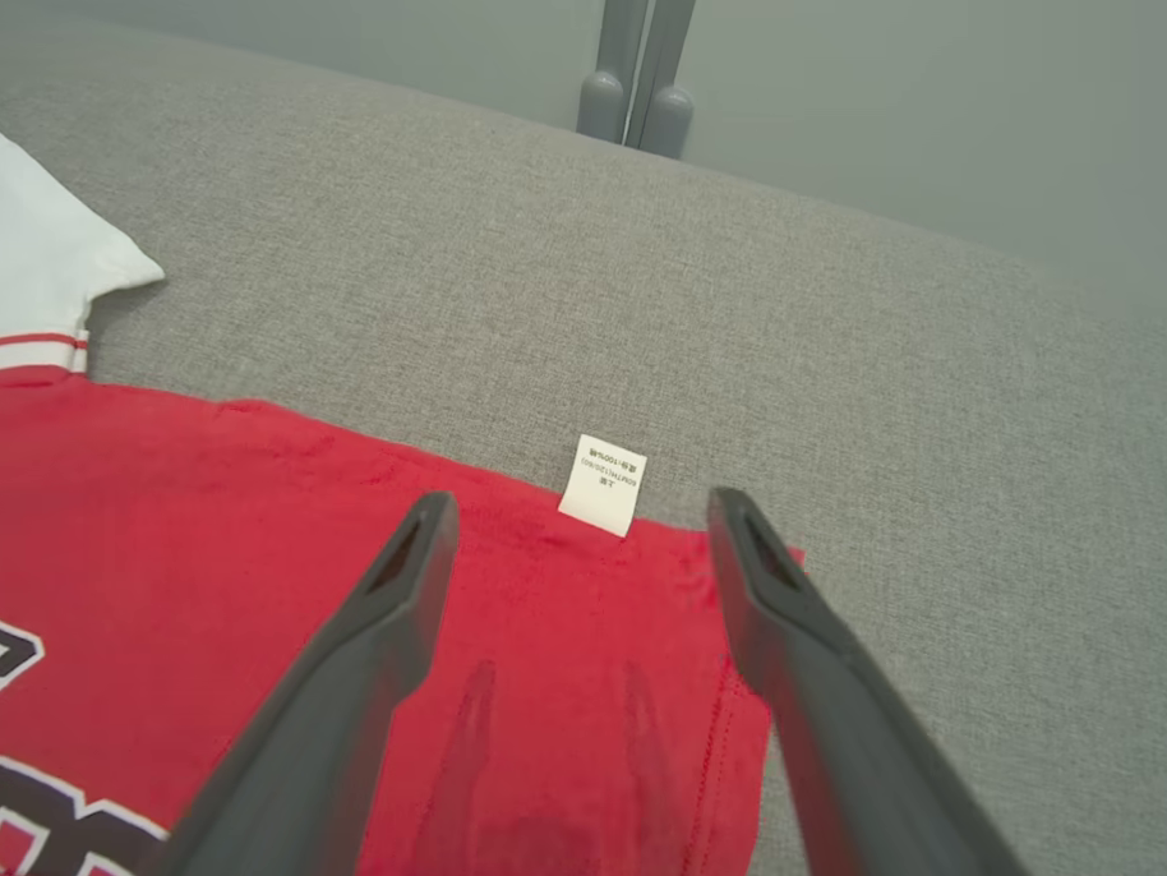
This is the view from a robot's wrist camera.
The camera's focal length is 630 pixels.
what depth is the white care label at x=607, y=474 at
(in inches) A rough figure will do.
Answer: Looks like 9 inches.
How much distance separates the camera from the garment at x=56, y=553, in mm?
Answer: The camera is 201 millimeters from the garment at x=56, y=553.
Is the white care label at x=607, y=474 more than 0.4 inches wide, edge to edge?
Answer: Yep.
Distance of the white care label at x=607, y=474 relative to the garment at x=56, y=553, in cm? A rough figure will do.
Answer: Roughly 18 centimeters.
